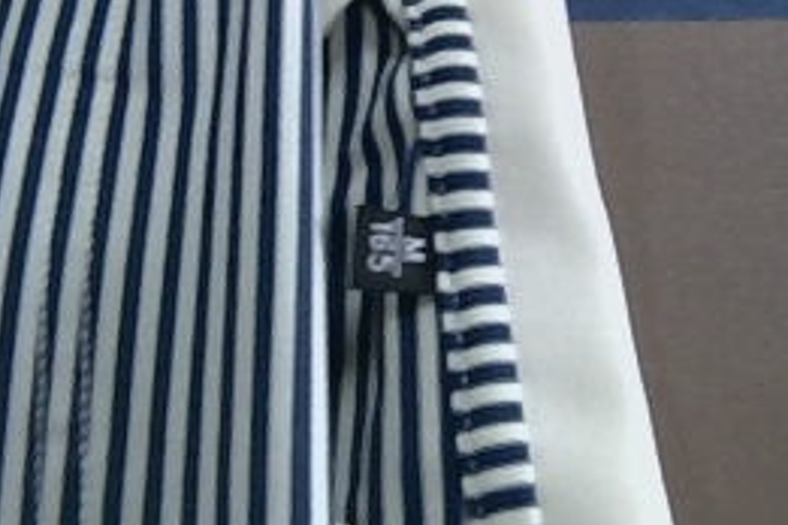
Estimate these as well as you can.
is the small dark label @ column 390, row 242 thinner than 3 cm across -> Yes.
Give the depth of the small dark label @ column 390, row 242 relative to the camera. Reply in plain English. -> The distance from the camera to the small dark label @ column 390, row 242 is 0.220 m.
